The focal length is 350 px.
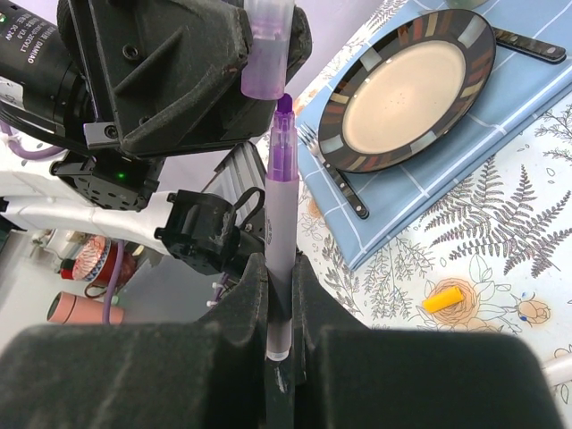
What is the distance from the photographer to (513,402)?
0.030 m

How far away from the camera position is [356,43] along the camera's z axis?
1.880 feet

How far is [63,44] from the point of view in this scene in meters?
0.203

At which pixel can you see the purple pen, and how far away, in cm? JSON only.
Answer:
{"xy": [281, 179], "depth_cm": 11.0}

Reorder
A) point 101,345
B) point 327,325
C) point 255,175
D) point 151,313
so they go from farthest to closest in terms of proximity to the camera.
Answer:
point 151,313
point 255,175
point 327,325
point 101,345

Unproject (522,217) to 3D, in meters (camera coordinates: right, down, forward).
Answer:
(0.188, -0.001, 0.277)

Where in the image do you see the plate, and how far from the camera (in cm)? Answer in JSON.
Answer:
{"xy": [335, 147], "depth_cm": 45.2}

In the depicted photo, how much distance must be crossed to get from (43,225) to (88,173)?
0.206 m

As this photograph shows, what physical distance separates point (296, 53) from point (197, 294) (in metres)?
0.540

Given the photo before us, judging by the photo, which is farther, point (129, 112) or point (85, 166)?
point (85, 166)

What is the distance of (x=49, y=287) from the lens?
192.2cm

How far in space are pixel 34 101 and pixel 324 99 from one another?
40.2 cm

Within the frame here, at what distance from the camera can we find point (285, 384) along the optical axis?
0.373 metres

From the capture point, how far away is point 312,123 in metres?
0.532

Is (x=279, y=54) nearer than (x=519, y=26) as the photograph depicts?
Yes

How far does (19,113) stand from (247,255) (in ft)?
0.915

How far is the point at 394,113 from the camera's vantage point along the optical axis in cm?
41.6

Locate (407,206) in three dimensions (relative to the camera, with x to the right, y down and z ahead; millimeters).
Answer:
(117, -11, 340)

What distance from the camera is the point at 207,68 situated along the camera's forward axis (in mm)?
101
